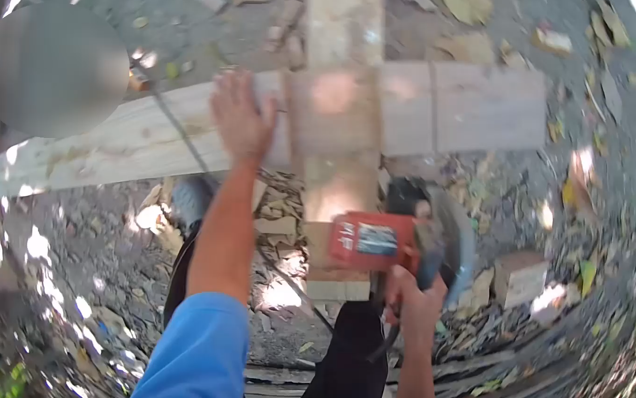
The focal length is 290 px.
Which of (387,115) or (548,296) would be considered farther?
(548,296)

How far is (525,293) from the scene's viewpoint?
0.847 meters

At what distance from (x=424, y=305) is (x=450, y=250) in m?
0.111

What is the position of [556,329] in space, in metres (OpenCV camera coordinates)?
(1.246, 0.725, 1.014)

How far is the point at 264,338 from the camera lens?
1.160 m

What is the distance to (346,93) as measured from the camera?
538mm

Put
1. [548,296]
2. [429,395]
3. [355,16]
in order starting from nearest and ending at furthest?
[429,395]
[355,16]
[548,296]

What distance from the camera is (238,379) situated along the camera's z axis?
0.222 meters

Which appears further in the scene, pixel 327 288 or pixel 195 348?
pixel 327 288

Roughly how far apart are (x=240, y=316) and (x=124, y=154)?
489 millimetres

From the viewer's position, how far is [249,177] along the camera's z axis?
0.435 meters

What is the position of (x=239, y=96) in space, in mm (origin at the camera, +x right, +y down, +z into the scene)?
(-138, -176, 466)

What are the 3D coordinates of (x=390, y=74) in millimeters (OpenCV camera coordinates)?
(129, -222, 470)

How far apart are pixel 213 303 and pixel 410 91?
0.451 metres

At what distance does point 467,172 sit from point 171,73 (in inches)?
44.12

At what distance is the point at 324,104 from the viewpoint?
56.1cm

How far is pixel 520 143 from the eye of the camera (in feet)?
1.559

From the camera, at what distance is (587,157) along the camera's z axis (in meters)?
0.797

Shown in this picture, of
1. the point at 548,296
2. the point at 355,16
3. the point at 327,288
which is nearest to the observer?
the point at 355,16

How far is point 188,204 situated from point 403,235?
2.446 feet

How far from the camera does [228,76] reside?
0.465 m

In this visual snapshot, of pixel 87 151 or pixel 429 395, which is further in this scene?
pixel 87 151

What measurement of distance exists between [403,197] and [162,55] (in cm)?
98.2
